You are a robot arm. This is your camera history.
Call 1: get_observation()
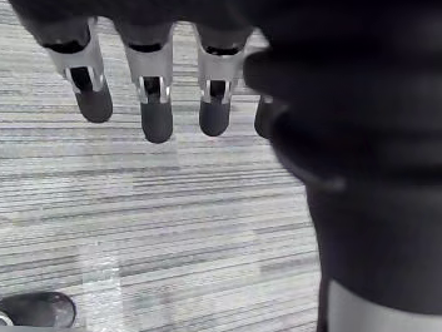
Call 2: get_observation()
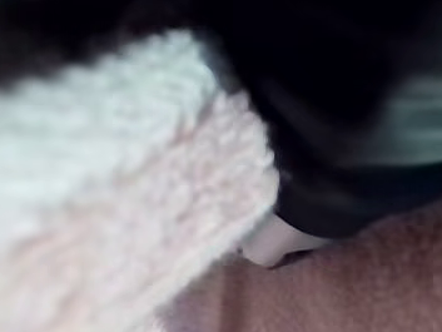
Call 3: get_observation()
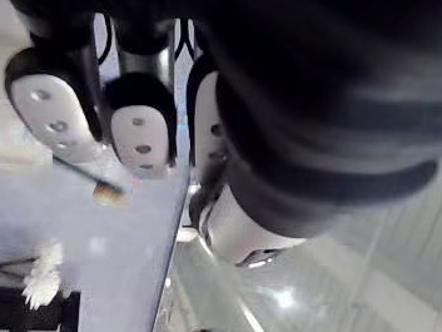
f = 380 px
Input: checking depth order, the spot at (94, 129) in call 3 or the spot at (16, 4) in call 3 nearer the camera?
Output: The spot at (16, 4) in call 3 is closer to the camera.
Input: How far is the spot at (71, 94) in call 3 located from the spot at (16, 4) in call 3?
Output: Estimated: 23 mm.
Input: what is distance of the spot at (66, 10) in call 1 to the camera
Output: I'd say 95 mm.
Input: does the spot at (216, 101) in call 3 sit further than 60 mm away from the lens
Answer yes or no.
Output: Yes.
